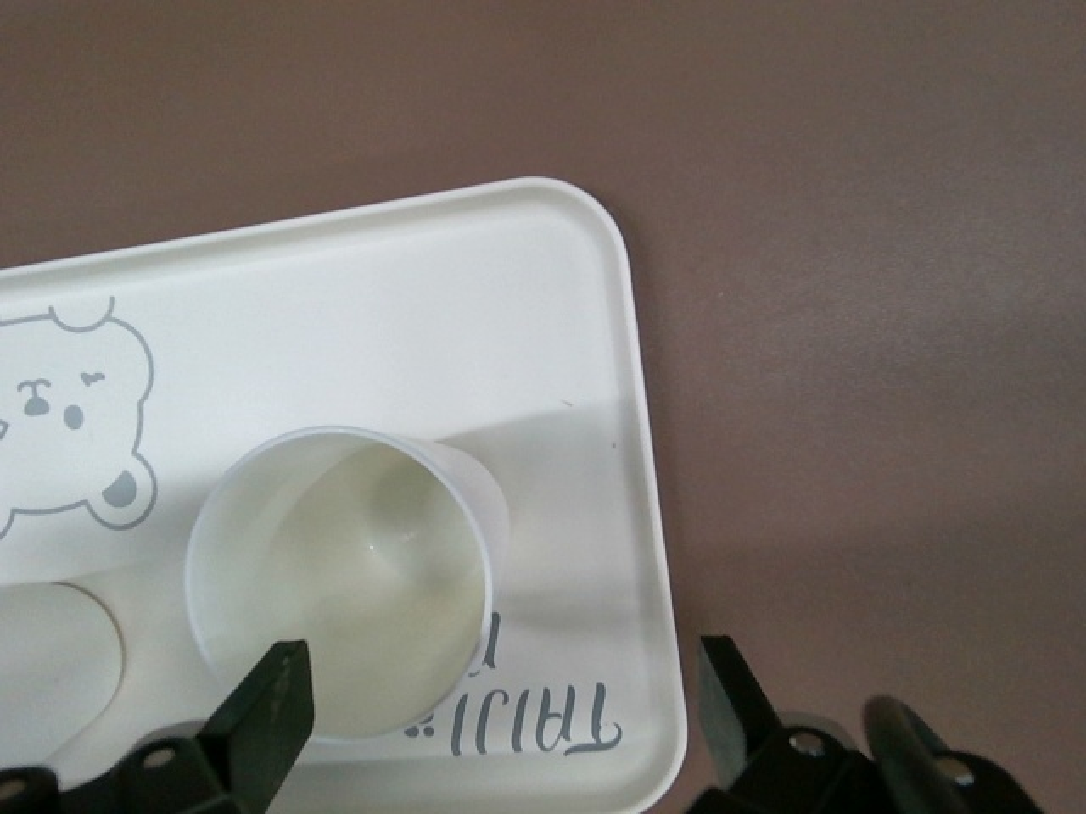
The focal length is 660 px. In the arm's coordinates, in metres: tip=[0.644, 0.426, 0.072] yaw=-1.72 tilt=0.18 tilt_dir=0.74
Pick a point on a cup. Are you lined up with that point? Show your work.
Cup: at (352, 541)
Going straight down, the gripper lands at: (543, 578)
Error right in the picture ≈ -0.068 m
Error up in the picture ≈ 0.014 m
Picture right, in the arm's axes = (cos(yaw), sin(yaw)) = (cos(-1.72), sin(-1.72)) = (-0.149, -0.989)
Picture up, in the arm's axes = (-sin(yaw), cos(yaw)) = (0.989, -0.149)
Move = error right · picture right + error up · picture up = -0.068 · (-0.149, -0.989) + 0.014 · (0.989, -0.149) = (0.024, 0.065) m
Goal = tip + move = (0.644, 0.426) + (0.024, 0.065) = (0.668, 0.491) m
Length of the move = √(0.024² + 0.065²) = 0.069 m
Lined up (within 0.02 m)? 0.069 ≥ 0.02, so no
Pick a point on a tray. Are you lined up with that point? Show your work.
Tray: at (462, 317)
Going straight down, the gripper lands at: (543, 578)
Error right in the picture ≈ -0.028 m
Error up in the picture ≈ 0.093 m
Picture right, in the arm's axes = (cos(yaw), sin(yaw)) = (cos(-1.72), sin(-1.72)) = (-0.149, -0.989)
Picture up, in the arm's axes = (-sin(yaw), cos(yaw)) = (0.989, -0.149)
Move = error right · picture right + error up · picture up = -0.028 · (-0.149, -0.989) + 0.093 · (0.989, -0.149) = (0.096, 0.014) m
Goal = tip + move = (0.644, 0.426) + (0.096, 0.014) = (0.740, 0.440) m
Length of the move = √(0.096² + 0.014²) = 0.097 m
Lined up (within 0.02 m)? 0.097 ≥ 0.02, so no
